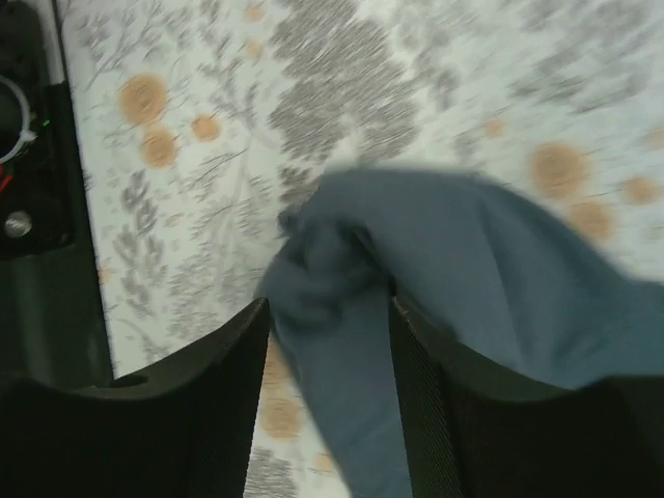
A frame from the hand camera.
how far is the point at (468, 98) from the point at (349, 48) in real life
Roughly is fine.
About 92 mm, straight-line.
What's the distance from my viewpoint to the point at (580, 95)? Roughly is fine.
About 275 mm from the camera.
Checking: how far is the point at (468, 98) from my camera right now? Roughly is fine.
The depth is 282 mm.
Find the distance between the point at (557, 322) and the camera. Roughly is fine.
It's about 253 mm away.
